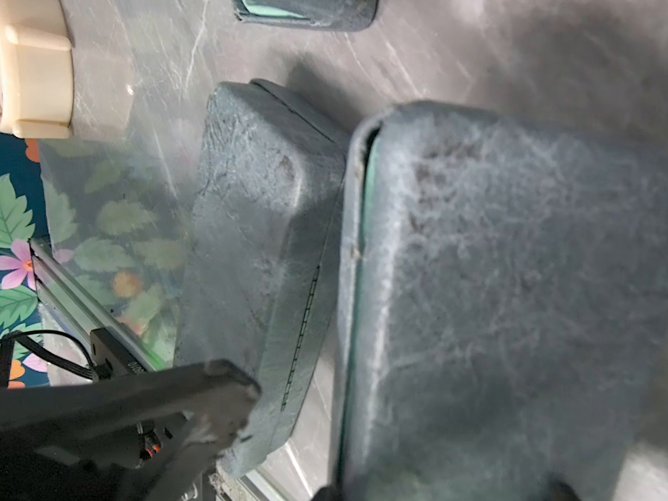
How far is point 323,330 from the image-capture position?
0.592 feet

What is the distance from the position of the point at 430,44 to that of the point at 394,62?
1.5 cm

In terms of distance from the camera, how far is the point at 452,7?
0.124m

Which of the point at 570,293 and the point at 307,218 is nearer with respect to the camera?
the point at 570,293

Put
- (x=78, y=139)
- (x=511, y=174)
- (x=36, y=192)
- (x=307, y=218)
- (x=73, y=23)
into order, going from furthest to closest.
(x=36, y=192), (x=78, y=139), (x=73, y=23), (x=307, y=218), (x=511, y=174)

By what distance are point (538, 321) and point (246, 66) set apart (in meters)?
0.181

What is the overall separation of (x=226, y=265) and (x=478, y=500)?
0.128m

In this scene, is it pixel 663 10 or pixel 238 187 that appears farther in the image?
pixel 238 187

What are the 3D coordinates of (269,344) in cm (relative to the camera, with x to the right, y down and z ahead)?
(-2.3, 3.4, 16.3)

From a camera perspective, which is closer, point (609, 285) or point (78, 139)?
point (609, 285)

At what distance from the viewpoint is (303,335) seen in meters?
0.173

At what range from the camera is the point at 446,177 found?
65mm

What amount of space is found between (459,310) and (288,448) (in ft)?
0.605

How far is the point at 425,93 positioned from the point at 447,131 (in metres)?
0.078

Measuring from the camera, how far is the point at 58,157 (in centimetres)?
45.3

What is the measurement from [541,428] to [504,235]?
0.131 feet

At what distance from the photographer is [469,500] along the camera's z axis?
7.7 cm

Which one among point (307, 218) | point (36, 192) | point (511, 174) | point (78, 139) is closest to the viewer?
point (511, 174)

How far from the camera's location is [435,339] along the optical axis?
70 millimetres

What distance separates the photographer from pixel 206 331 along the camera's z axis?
0.646 feet

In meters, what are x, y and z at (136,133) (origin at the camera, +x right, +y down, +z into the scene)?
(-0.125, -0.071, 0.311)

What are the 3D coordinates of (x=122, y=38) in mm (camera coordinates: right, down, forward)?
(-127, -123, 302)

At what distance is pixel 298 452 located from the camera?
0.717ft
